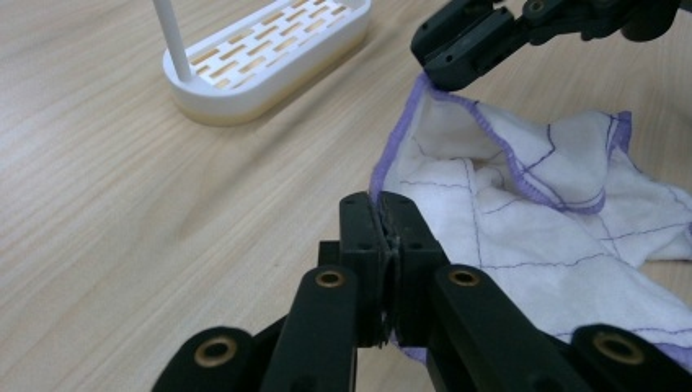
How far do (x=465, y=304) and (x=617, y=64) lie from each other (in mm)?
348

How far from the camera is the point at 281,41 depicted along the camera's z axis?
0.811 feet

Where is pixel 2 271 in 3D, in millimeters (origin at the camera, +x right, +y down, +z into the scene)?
(-153, 34, 157)

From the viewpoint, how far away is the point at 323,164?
209 millimetres

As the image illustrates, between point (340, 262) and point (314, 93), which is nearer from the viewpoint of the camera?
point (340, 262)

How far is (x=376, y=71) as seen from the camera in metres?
0.260

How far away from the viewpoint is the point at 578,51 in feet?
1.006

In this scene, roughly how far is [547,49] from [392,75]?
5.93 inches

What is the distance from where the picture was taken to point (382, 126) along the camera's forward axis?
231 millimetres

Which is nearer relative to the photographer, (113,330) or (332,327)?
(332,327)

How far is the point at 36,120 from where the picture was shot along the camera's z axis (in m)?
0.203

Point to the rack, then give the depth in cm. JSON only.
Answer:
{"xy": [270, 56], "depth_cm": 23.7}

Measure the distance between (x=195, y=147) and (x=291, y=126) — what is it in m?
0.058

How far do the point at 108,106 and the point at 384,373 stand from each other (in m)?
0.217

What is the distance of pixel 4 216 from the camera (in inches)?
6.73

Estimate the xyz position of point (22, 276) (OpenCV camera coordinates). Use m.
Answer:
(-0.145, 0.036, 0.157)

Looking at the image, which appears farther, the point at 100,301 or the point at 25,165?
the point at 25,165

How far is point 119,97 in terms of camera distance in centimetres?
22.0
